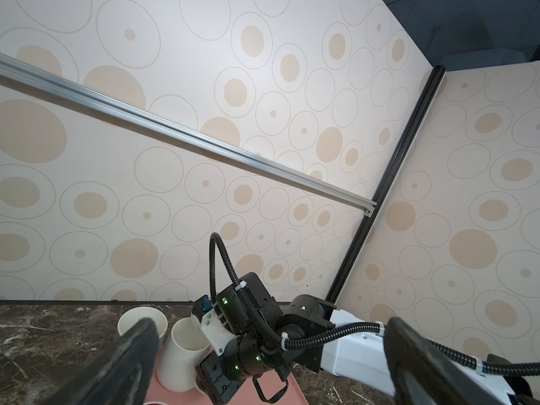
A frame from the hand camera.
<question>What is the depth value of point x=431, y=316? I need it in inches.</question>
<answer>27.2</answer>
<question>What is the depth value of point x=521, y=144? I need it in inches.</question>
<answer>23.7</answer>
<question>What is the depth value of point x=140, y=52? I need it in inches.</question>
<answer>17.5</answer>
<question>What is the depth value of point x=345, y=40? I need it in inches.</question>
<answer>24.6</answer>
